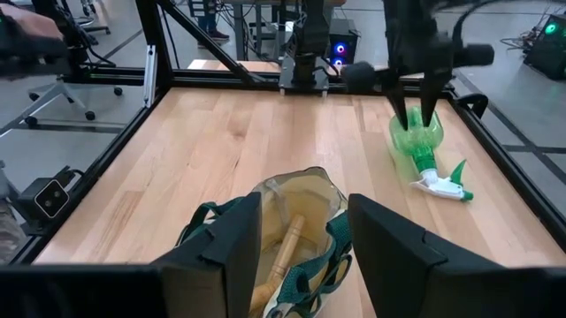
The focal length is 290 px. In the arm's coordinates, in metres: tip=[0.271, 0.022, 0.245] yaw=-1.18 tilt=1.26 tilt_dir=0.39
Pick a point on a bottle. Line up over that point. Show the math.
Bottle: pixel (417, 140)
Where the gripper would land: below the image
Gap right in the image ~ 0.221 m
Gap up in the image ~ 0.330 m
Image right, in the arm's axes = (cos(yaw), sin(yaw)) = (cos(-1.18), sin(-1.18)) = (0.381, -0.925)
Image up, in the arm's axes = (-sin(yaw), cos(yaw)) = (0.925, 0.381)
Move = gap right * image right + gap up * image up = 0.221 * (0.381, -0.925) + 0.330 * (0.925, 0.381) = (0.389, -0.079) m
New position = tip + move = (0.271, 0.022) + (0.389, -0.079) = (0.660, -0.057) m
Distance to move = sqrt(0.389**2 + (-0.079)**2) = 0.397 m
Lined up before the move (within 0.02 m)? 0.397 >= 0.02, so no
